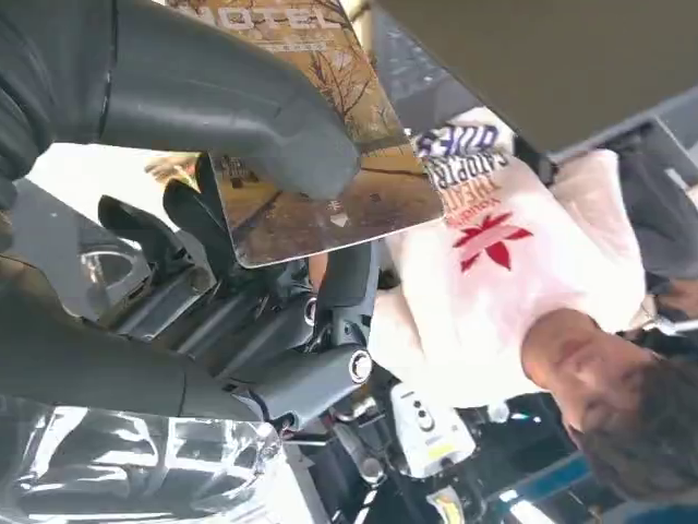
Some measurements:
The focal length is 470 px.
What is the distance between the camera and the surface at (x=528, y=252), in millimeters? 715 mm
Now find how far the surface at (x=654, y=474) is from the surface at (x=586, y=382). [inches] 4.5 in
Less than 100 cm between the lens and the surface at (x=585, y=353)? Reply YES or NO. YES
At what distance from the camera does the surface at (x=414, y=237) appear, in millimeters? 754 mm
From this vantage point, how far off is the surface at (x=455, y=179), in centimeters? 76.9 cm
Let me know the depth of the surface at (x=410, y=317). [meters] 0.750 m
